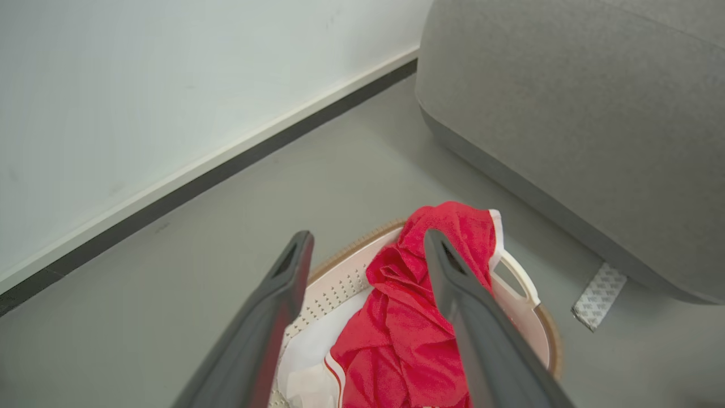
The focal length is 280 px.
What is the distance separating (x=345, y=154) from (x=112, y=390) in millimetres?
567

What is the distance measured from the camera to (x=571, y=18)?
0.950 feet

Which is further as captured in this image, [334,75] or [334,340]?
[334,75]

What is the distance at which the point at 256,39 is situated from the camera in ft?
1.547

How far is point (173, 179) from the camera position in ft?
1.719

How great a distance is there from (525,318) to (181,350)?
1.562ft

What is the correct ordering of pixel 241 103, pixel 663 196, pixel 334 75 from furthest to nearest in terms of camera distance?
pixel 334 75, pixel 241 103, pixel 663 196

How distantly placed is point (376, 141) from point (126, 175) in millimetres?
492

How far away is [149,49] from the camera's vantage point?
387 mm

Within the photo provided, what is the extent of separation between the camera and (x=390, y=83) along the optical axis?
74.1 cm

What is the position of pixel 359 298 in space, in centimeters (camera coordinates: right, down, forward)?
(-0.5, 12.0, 40.0)

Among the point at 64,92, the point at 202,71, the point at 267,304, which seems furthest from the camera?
the point at 202,71

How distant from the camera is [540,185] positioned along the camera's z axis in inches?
16.13

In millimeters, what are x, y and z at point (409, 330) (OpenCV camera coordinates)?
(49, 120, 288)

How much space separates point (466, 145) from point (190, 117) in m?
0.495

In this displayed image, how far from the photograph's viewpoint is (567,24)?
0.960ft

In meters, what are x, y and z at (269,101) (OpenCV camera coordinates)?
(-0.191, -0.234, 0.560)

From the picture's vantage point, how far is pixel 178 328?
1.409 feet

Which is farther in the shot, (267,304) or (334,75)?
(334,75)

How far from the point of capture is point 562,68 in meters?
0.307

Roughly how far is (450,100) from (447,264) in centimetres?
44.0

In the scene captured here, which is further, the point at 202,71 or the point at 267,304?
the point at 202,71

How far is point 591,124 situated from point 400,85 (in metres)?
0.538
